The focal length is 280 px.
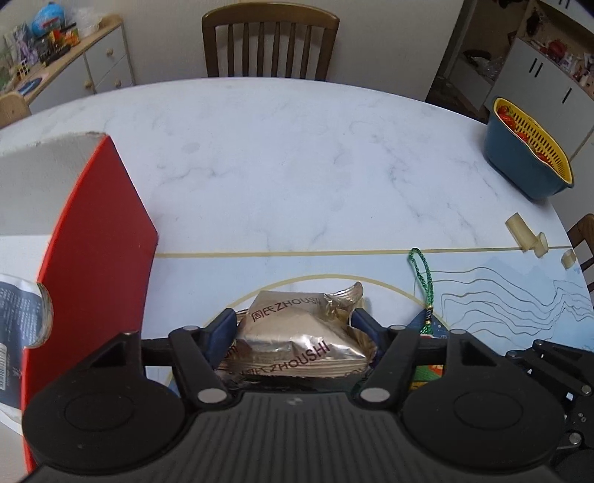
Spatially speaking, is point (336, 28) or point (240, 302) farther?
point (336, 28)

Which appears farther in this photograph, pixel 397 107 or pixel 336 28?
pixel 336 28

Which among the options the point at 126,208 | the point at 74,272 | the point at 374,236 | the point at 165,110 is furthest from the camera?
the point at 165,110

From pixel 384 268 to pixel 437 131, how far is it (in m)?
0.27

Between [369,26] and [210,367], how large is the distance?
1.15 m

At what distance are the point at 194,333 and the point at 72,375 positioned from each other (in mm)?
54

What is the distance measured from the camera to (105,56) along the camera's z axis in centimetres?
58.0

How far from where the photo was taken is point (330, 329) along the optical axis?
135mm

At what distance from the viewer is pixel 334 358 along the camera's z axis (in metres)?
0.12

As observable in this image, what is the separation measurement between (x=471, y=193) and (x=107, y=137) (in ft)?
1.20

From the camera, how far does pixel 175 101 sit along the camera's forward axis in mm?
323

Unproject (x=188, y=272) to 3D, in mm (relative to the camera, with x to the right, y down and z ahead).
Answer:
(-82, 19, 205)

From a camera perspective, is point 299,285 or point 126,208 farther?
point 299,285

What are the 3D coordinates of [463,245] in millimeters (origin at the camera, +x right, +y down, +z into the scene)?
(174, -2, 247)

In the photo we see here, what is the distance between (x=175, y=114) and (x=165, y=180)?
0.402ft

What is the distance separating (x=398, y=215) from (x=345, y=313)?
5.72 inches

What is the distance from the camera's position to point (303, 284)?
21.1 centimetres

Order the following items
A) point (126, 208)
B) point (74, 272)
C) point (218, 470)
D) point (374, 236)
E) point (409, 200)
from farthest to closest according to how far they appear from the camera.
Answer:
point (409, 200)
point (374, 236)
point (126, 208)
point (74, 272)
point (218, 470)

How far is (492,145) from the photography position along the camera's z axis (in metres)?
0.31

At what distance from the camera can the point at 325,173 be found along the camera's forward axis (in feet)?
0.89

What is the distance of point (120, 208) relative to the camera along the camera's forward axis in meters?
0.15

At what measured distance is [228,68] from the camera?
830mm

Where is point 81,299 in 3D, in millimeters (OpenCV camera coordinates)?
(-105, 26, 106)
